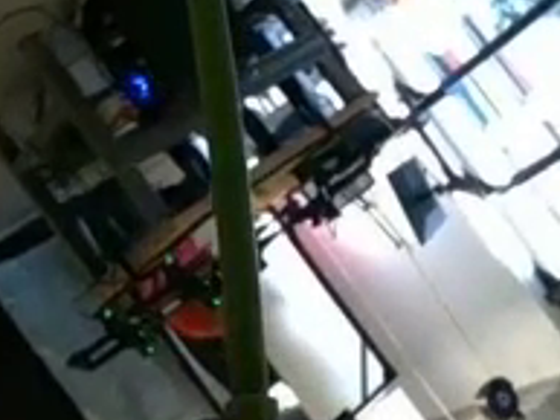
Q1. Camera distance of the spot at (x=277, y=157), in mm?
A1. 3692

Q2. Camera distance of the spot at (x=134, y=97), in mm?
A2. 3323

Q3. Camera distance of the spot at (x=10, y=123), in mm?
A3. 3725

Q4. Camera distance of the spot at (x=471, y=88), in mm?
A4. 5406

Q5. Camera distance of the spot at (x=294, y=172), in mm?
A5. 3790

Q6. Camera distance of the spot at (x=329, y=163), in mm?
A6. 3941

